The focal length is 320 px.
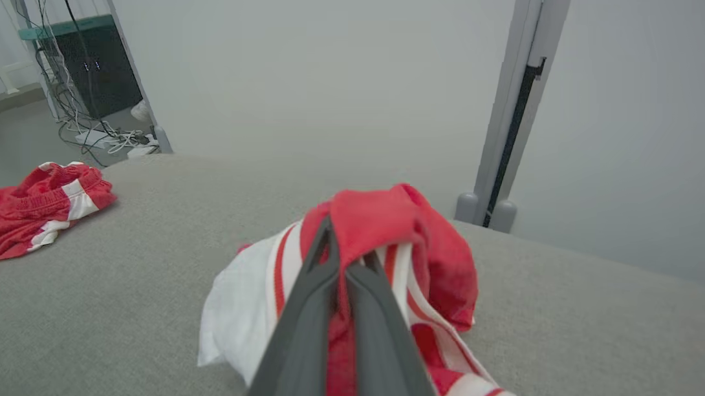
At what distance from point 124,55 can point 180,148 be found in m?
0.99

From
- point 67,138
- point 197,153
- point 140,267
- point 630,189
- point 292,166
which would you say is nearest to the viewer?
point 140,267

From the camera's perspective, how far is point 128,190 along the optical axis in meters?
0.46

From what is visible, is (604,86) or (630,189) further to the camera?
(630,189)

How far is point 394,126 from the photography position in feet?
2.12

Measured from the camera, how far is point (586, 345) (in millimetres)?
242

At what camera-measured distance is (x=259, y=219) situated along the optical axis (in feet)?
1.28

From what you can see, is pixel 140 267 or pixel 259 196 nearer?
pixel 140 267

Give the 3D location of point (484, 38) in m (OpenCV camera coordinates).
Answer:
(0.205, -0.249, 0.500)

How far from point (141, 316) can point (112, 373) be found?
0.165 ft

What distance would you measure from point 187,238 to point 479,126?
0.50 metres

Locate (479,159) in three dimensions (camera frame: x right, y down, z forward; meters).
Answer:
(0.239, -0.073, 0.604)

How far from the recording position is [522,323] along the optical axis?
0.844 feet

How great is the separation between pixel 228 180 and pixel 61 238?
21.7 centimetres

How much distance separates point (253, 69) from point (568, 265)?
0.72 metres

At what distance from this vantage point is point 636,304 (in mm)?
278

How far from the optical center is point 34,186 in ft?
1.20

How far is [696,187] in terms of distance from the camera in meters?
0.46

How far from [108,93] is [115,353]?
1.87m

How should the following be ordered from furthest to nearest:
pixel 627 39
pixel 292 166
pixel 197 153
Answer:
pixel 197 153, pixel 292 166, pixel 627 39

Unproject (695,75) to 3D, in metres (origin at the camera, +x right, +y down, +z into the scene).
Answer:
(0.449, -0.161, 0.401)

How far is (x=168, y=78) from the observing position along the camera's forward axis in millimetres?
892

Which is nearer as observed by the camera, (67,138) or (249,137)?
(249,137)
